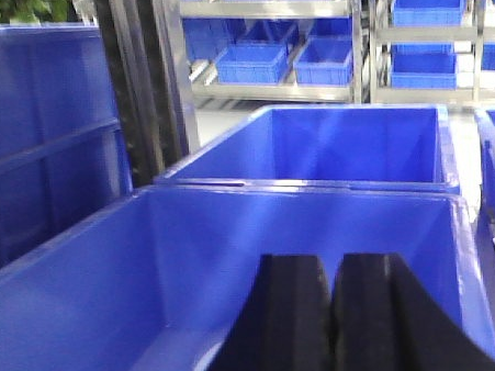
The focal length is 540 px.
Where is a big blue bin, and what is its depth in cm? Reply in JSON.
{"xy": [356, 147], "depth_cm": 103.0}
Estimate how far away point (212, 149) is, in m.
0.786
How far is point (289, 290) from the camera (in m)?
0.100
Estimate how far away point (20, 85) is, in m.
0.716
